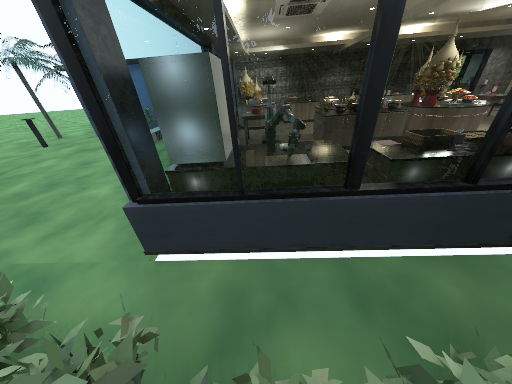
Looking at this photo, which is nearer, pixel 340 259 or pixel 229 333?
pixel 229 333

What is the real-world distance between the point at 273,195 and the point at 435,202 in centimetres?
143.1

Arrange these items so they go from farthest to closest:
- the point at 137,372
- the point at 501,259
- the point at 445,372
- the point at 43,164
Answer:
1. the point at 43,164
2. the point at 501,259
3. the point at 445,372
4. the point at 137,372

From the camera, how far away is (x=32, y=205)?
3484 mm

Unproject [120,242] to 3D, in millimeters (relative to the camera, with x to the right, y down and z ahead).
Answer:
(-1807, 674, 2425)

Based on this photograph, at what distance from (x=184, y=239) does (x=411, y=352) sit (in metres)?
2.055

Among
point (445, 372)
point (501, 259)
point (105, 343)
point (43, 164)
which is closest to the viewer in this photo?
point (445, 372)

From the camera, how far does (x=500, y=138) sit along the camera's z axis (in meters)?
1.380

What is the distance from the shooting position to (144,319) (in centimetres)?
156.8

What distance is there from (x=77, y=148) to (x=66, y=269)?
7868 millimetres

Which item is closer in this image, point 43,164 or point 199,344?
point 199,344

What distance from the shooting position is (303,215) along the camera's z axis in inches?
68.08

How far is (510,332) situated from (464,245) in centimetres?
75.2

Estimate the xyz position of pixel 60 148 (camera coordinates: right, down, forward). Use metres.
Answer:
(-8.233, -1.832, 7.656)

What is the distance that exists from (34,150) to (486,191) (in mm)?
12986

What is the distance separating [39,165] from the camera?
573.4cm

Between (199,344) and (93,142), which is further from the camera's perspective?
(93,142)

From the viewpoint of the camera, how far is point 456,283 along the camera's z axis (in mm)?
1652

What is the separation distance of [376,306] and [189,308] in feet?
5.293

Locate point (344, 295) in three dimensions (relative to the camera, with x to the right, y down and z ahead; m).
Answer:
(0.793, 0.927, 1.628)

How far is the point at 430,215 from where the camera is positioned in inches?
66.19

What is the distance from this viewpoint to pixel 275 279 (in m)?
1.808

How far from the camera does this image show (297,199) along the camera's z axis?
166.8cm
